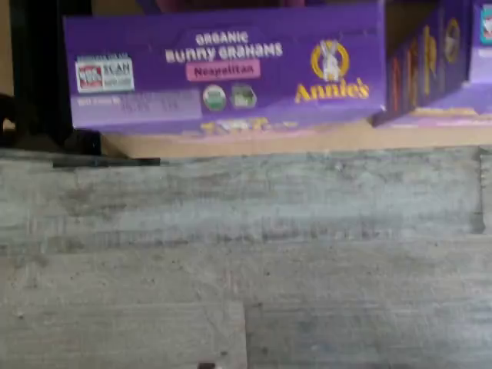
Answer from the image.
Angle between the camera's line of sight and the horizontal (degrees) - 85 degrees
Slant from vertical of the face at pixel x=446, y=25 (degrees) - 0 degrees
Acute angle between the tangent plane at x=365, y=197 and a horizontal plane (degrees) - 0 degrees
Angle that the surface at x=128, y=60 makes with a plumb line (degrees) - 88 degrees
